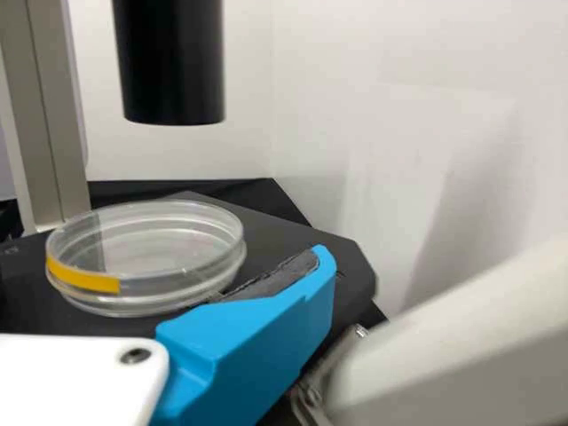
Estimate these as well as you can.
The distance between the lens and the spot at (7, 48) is ten inches.
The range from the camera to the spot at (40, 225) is twelve inches.
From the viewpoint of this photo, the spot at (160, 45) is seven inches away.
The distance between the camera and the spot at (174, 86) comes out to seven inches.
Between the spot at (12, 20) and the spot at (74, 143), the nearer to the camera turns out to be the spot at (12, 20).
